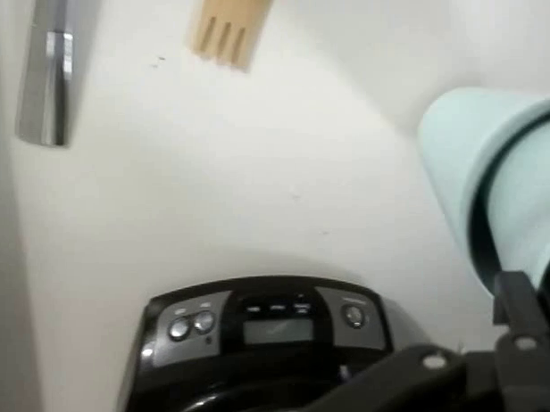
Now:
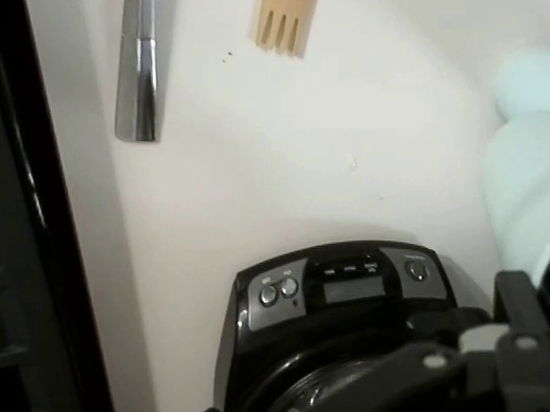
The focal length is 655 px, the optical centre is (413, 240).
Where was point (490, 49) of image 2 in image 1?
[462, 83]
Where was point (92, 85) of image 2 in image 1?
out of view
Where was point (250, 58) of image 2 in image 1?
[185, 66]
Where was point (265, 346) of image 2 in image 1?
[170, 384]
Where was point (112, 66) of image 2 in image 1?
[18, 54]
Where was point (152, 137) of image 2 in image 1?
[62, 142]
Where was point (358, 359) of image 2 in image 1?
[280, 408]
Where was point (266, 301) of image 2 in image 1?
[176, 335]
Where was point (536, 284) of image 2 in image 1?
on the gripper
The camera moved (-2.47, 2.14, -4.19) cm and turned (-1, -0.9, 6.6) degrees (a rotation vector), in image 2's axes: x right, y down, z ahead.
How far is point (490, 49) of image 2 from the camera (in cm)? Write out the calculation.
In image 1: (462, 83)
Lens distortion: small
With the camera's turn undone = (462, 83) rotated by (1, 0.9, -6.6) degrees = (453, 65)
Disparity in x = 453 - 490 = -37 px
Pixels from centre = 453 - 413 = 40 px
Depth = (focal length * move right - pixels from centre * move ahead) / disparity = (655 * (-2.47) - 40 * (-4.19)) / (-37) = (-1617.85 - (-167.6)) / (-37) = -1450.25 / (-37) = 39.2 cm
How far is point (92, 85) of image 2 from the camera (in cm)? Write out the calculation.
In image 1: out of view, so can't triangulate
Estimated depth: about 32.7 cm
